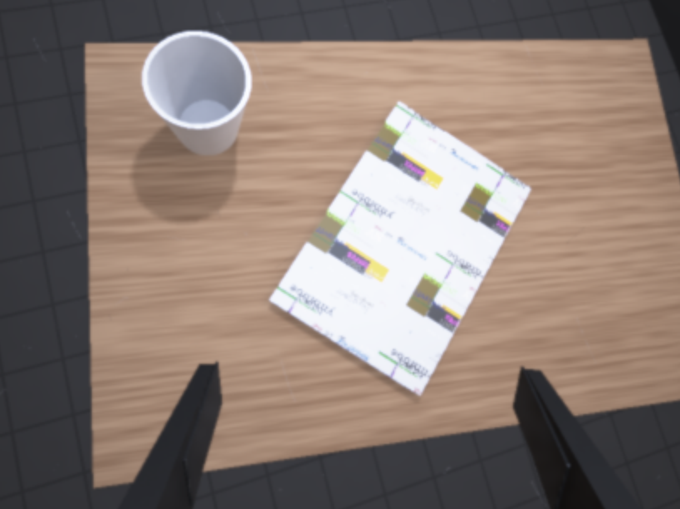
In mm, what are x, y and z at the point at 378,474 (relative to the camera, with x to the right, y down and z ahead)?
(33, 189, 460)

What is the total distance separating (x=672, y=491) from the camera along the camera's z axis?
0.500 meters

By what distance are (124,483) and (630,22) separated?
68.6 cm

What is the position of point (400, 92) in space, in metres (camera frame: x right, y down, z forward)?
(0.060, -0.163, 0.519)

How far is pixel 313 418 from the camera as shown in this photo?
0.456 metres

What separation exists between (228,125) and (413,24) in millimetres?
251

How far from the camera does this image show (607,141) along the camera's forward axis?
21.63 inches

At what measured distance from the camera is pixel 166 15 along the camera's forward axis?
0.495 meters

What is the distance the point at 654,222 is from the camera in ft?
1.779

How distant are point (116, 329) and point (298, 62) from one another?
0.976 feet

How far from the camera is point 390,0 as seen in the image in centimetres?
53.7

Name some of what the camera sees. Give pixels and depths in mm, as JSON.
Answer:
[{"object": "cup", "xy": [199, 89], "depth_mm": 464}, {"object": "book", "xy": [403, 247], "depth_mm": 482}]

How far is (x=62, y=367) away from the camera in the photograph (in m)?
0.433

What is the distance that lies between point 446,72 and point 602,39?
19.2cm

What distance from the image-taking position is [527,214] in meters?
0.520
